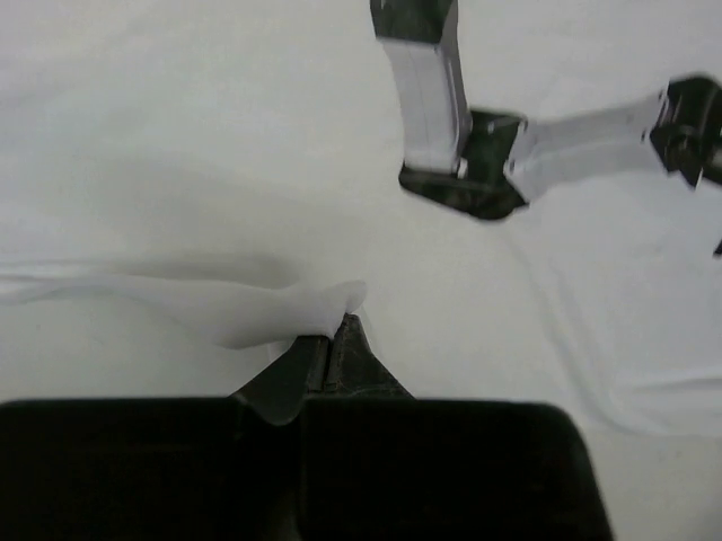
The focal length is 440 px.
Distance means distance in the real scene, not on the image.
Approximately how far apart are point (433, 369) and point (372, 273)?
8.2 cm

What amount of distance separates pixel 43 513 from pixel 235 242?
22.8 cm

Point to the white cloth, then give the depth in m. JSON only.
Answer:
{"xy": [260, 310], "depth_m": 0.220}

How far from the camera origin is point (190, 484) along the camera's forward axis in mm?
32

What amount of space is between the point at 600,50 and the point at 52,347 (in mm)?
357

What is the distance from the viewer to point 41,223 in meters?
0.232

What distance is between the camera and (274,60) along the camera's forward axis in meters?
0.224

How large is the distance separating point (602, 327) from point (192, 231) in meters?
0.279

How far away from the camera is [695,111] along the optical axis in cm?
26.7

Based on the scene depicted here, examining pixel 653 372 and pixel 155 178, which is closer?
pixel 155 178

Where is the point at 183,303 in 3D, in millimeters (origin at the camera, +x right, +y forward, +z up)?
(-92, 241, -16)

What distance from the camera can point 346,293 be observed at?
0.269 m

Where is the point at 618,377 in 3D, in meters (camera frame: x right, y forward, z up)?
(0.197, 0.325, -0.076)

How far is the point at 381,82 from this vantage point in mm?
235

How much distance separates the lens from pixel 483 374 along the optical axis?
0.306 metres

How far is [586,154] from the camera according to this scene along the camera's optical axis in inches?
10.47

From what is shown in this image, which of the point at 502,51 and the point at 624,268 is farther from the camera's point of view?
the point at 624,268

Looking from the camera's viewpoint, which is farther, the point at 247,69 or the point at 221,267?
the point at 221,267
